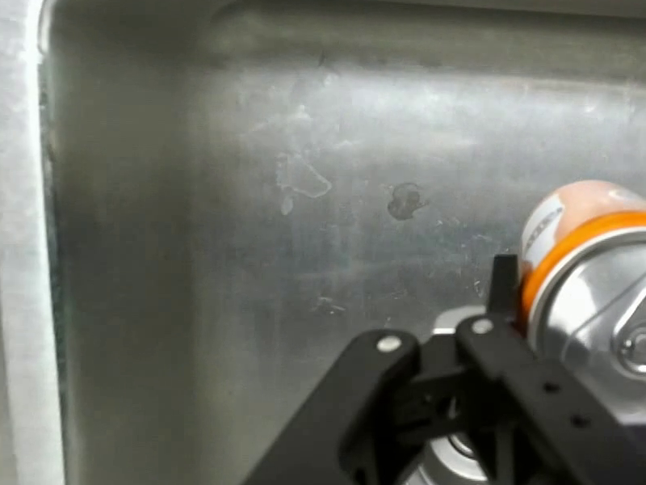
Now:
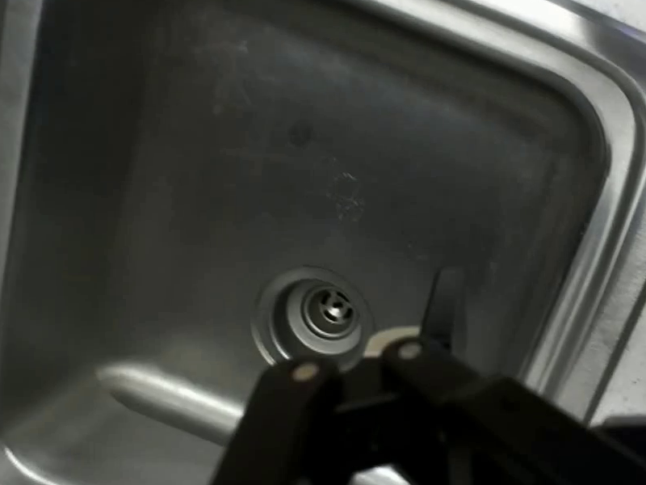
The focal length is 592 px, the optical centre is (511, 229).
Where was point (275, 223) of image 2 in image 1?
hidden
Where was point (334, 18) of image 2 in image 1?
[413, 37]
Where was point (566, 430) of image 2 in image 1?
on the gripper
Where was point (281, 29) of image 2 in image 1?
[346, 73]
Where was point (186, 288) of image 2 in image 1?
hidden
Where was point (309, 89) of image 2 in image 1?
[402, 140]
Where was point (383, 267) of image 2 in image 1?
hidden
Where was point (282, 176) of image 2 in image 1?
[393, 266]
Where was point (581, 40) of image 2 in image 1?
out of view
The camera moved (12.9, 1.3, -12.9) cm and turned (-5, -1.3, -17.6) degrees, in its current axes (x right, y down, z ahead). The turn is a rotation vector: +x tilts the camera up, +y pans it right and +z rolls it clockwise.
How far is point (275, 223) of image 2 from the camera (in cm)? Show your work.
Match in image 1: hidden, so can't triangulate
Estimated depth ≈ 50.9 cm
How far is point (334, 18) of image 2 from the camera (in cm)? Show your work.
Match in image 1: (413, 37)
Lens distortion: small
With the camera's turn undone = (413, 37) rotated by (5, 1.3, 17.6) degrees = (496, -40)
Disparity in x = 496 − 334 = 162 px
Pixels from centre = 496 − 511 = -15 px
Depth = (focal length × move right − pixels from centre × move ahead) / disparity = (592 × 12.9 − (-15) × (-12.9)) / 162 = (7636.8 − 193.5) / 162 = 7443.3 / 162 = 45.9 cm
